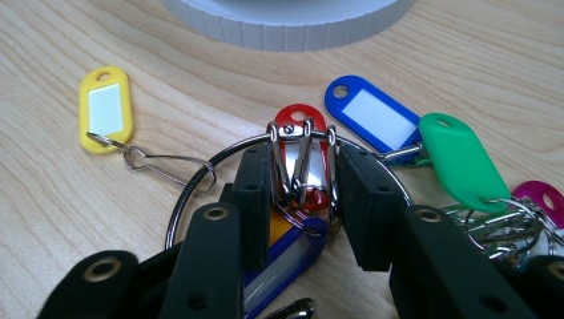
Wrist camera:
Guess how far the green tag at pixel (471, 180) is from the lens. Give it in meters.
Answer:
0.093 meters.
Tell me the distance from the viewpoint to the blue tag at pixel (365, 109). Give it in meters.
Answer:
0.121 meters.
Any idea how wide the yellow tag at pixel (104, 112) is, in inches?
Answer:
0.9 inches.
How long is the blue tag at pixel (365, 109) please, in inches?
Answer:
1.7 inches.
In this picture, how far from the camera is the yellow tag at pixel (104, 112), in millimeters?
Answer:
124 millimeters.
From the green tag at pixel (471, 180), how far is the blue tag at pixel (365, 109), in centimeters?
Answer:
4.7 centimeters.
